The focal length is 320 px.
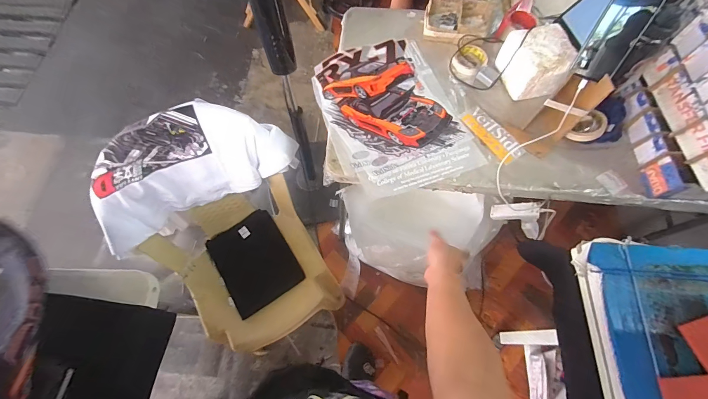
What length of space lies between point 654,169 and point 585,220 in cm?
97.6

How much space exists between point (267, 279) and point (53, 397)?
51.8cm

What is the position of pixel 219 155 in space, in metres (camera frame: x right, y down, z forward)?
(-0.357, -0.116, 0.855)

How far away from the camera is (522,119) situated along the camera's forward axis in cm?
87.8

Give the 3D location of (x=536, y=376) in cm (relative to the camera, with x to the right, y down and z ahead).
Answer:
(61.0, 58.9, 107.7)

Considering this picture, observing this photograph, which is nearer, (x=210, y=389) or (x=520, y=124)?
(x=520, y=124)

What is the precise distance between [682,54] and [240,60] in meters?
2.056

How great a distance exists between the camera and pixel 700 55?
0.680 m

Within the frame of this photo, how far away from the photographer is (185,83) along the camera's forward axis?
2.029m

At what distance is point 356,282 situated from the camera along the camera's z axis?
1.438m

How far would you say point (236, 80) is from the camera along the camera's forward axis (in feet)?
6.601

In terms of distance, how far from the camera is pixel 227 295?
990 mm

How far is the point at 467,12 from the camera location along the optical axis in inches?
38.13

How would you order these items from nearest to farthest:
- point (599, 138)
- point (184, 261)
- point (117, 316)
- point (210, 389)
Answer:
point (117, 316) < point (599, 138) < point (184, 261) < point (210, 389)

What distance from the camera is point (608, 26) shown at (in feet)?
2.051

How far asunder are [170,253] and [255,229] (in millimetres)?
250

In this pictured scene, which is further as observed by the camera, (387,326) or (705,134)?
(387,326)

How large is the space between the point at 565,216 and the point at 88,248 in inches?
99.16

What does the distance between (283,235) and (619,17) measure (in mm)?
973

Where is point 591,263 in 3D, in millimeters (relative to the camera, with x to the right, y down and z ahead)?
(385, 104, 523)

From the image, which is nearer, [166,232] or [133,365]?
[133,365]

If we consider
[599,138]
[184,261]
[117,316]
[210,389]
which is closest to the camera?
[117,316]

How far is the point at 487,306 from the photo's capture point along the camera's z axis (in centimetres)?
140.3
